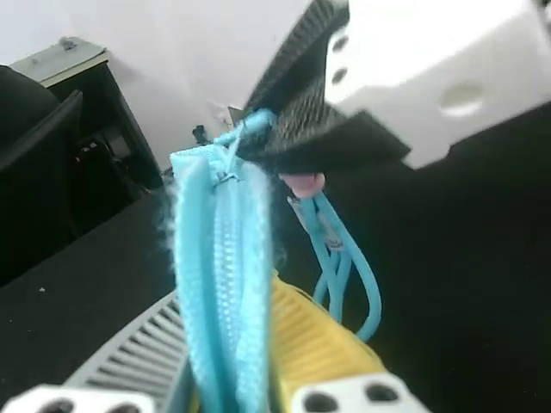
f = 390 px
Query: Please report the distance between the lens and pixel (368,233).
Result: About 390 mm from the camera.
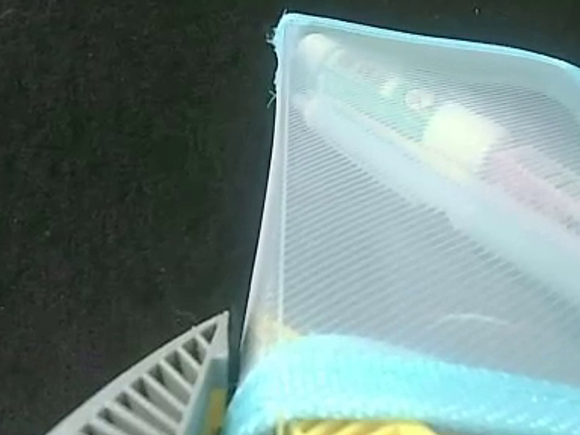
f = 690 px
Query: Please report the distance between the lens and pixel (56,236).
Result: About 283 mm from the camera.
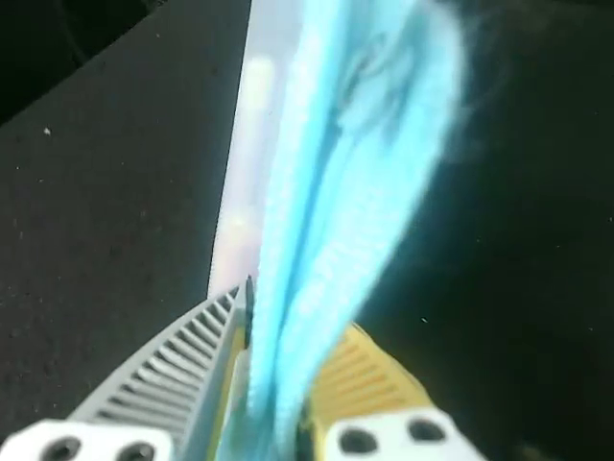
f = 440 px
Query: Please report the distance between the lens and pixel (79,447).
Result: About 71 mm from the camera.
